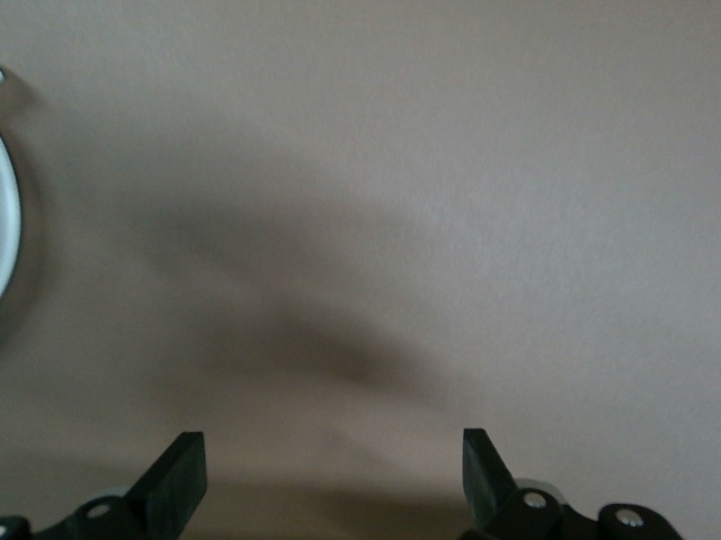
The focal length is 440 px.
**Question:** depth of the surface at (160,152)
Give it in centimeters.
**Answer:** 20.1cm

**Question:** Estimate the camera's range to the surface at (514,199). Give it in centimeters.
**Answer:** 20.4cm

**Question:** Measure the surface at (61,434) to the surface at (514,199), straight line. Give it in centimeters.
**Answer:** 25.4cm

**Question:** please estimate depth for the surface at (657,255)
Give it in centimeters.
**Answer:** 20.9cm

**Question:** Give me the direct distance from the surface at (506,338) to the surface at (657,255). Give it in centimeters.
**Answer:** 8.2cm

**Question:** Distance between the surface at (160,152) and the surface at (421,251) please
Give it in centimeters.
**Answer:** 13.0cm

